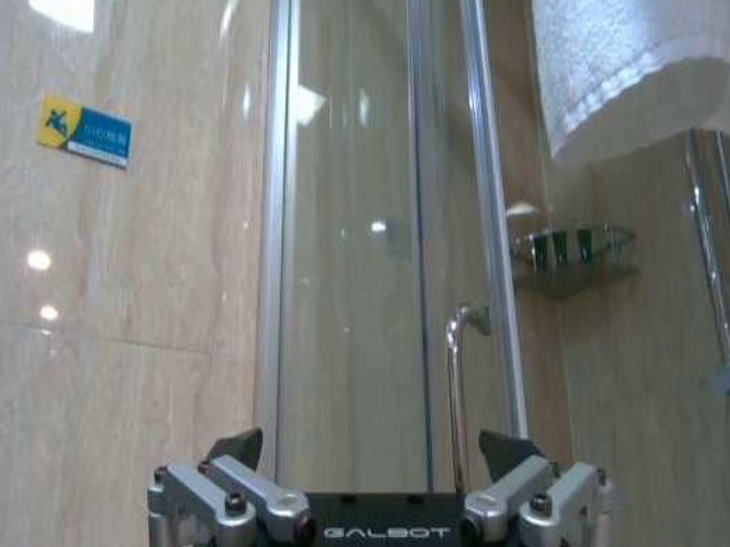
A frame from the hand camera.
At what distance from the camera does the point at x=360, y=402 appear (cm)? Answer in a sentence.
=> The point at x=360, y=402 appears at a camera distance of 55.8 centimetres.
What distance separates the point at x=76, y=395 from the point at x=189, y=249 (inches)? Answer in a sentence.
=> Measured in 3D, the distance from the point at x=76, y=395 to the point at x=189, y=249 is 9.2 inches.
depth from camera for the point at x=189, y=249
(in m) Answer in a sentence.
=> The point at x=189, y=249 appears at a camera distance of 0.738 metres.
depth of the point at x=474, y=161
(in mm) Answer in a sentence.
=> The point at x=474, y=161 lies at roughly 470 millimetres from the camera.
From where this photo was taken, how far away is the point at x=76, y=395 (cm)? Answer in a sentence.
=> From where the picture was taken, the point at x=76, y=395 is about 60.4 centimetres away.
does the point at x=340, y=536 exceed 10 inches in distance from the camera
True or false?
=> False.
